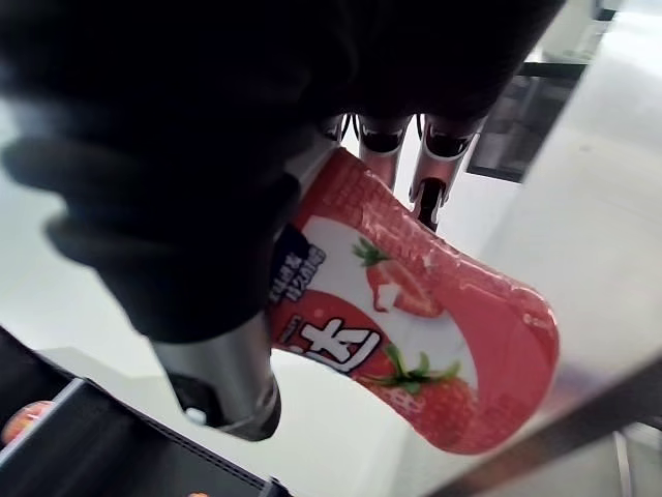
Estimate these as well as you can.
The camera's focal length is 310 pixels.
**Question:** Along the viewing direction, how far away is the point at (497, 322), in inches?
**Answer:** about 3.4 in

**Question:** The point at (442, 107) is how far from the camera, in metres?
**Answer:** about 0.079 m

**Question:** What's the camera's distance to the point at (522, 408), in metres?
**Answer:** about 0.089 m

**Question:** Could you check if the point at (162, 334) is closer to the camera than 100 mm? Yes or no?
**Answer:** yes

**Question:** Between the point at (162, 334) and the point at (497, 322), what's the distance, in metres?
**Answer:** about 0.085 m

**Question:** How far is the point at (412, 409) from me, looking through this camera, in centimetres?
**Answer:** about 9.2 cm

